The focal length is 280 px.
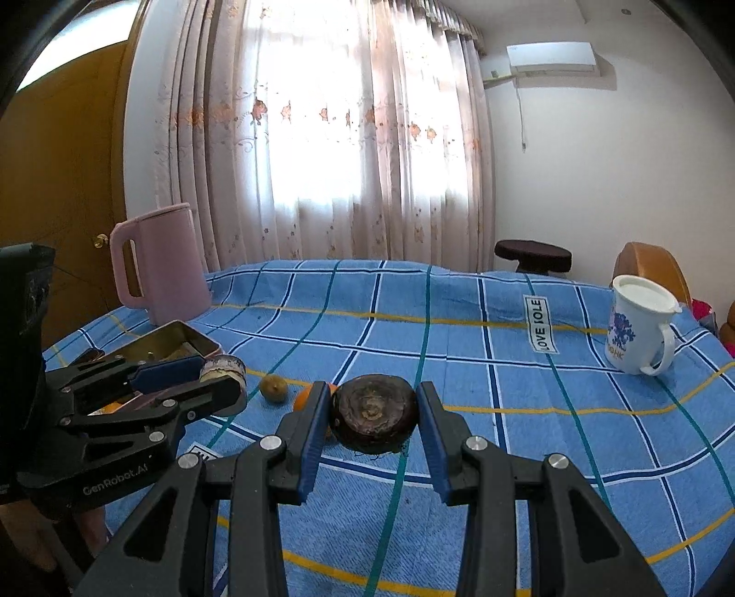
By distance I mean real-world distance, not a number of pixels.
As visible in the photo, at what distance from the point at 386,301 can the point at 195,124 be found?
1.061 metres

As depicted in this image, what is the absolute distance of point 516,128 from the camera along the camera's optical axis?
180.8cm

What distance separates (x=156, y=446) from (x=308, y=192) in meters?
1.322

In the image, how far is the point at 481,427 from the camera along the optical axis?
20.5cm

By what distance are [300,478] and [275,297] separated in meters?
0.428

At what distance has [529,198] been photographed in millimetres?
1987

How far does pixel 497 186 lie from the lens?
7.066 ft

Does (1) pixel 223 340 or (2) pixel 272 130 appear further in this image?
(2) pixel 272 130

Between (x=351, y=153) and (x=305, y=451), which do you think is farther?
(x=351, y=153)

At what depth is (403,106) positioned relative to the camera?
4.306 ft

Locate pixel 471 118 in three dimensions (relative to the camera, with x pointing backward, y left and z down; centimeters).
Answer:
(-172.5, -79.6, -156.3)

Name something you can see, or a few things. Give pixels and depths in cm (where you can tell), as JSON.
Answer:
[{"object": "white mug", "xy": [639, 331]}, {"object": "brown-green fruit", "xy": [274, 389], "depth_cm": 24.2}, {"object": "dark brown round fruit", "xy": [375, 413], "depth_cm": 10.5}, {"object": "tin", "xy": [195, 340], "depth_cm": 31.2}, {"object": "orange", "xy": [302, 398]}]

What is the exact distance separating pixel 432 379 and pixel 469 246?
2.035 meters

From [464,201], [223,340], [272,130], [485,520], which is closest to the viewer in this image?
[485,520]

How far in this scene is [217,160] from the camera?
2.865 ft

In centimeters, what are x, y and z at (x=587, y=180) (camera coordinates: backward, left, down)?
(-154.7, -173.0, -108.4)

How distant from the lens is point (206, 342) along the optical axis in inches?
11.27

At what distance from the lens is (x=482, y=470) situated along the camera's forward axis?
2.50 inches
